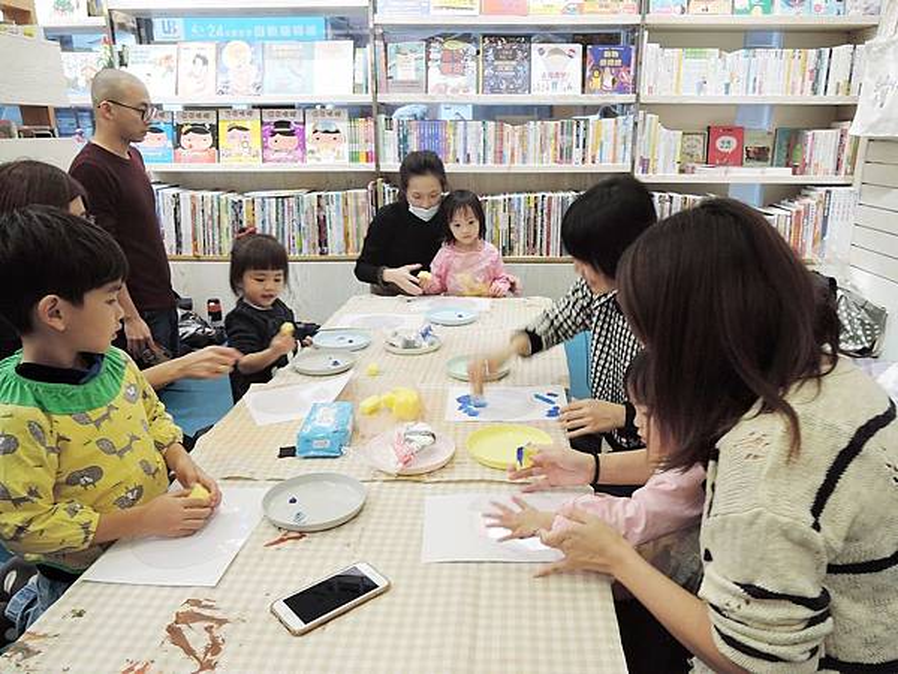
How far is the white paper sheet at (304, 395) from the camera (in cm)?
166.3
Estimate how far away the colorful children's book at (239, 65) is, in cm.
354.5
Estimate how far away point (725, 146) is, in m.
3.586
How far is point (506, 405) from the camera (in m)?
1.619
